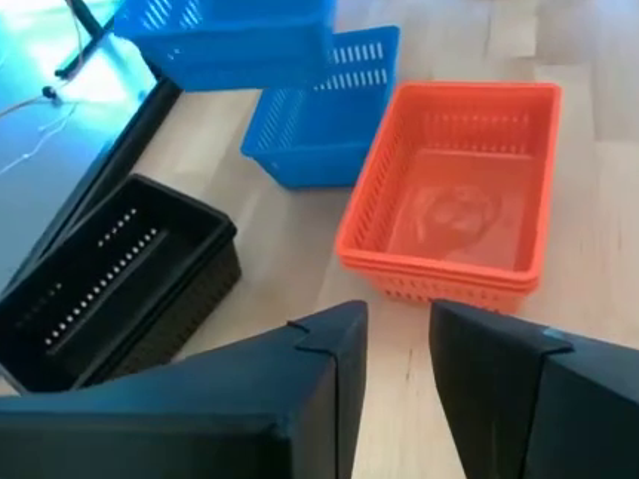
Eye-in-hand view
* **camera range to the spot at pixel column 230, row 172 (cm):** 46.4
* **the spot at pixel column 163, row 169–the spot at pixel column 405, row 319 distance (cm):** 30.1
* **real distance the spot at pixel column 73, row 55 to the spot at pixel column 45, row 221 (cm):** 140.1
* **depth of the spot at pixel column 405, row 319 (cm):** 31.9
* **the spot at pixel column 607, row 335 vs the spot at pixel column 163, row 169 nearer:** spot at pixel column 607, row 335
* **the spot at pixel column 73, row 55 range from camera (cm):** 283.2
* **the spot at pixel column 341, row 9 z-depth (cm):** 60.4
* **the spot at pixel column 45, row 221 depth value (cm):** 189.8
